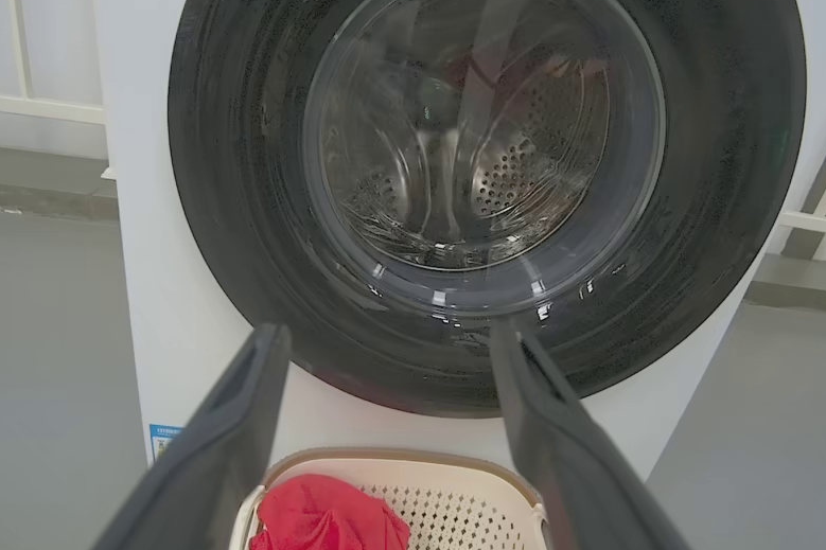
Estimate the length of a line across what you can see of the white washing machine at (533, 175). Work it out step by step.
Real span ~ 56.8 cm
Edge pixels: (117, 175), (810, 175)
Span in pixels = 810 - 117 = 693 px
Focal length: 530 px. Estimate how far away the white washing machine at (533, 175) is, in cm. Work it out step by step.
Depth = focal length * real span / span in pixels = 530 * 56.8 / 693 = 43.4 cm
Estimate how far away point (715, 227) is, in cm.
40.6
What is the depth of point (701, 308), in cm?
43.2
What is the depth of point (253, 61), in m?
0.357
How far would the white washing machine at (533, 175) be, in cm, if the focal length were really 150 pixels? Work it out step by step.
Depth = focal length * real span / span in pixels = 150 * 56.8 / 693 = 12.3 cm
